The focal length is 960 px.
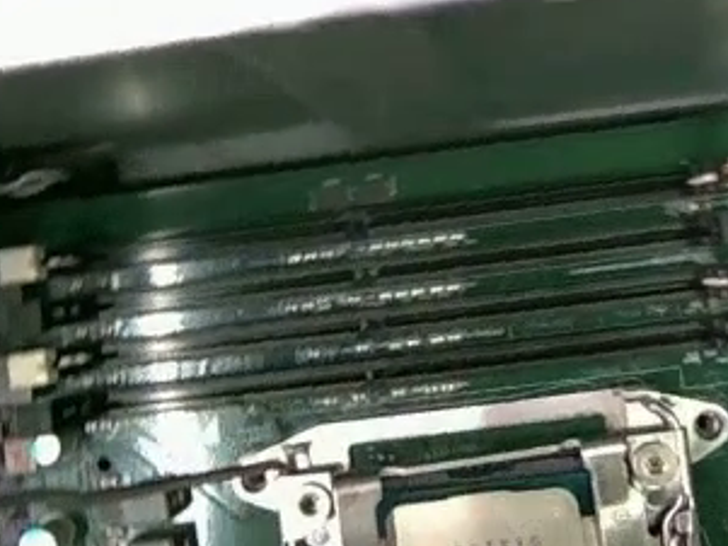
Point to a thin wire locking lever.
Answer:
(114, 494)

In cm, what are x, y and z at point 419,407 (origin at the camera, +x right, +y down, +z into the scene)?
(1.2, 2.7, 19.9)

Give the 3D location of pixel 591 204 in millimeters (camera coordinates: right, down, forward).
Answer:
(46, -14, 191)

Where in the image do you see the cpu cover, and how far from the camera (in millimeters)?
(663, 530), 187 millimeters

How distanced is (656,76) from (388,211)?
0.064 meters

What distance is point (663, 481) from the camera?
18.7 centimetres

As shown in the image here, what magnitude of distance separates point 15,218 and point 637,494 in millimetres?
141

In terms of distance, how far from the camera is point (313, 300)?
0.201m

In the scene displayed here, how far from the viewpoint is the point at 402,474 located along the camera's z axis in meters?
0.195

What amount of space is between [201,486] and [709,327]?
11.0cm

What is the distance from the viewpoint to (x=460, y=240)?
196 mm

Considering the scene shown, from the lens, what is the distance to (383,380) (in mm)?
200

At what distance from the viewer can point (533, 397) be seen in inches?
7.68

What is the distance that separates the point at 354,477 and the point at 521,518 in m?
0.034

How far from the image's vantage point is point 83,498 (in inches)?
8.25

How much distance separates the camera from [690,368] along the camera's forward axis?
19.1cm
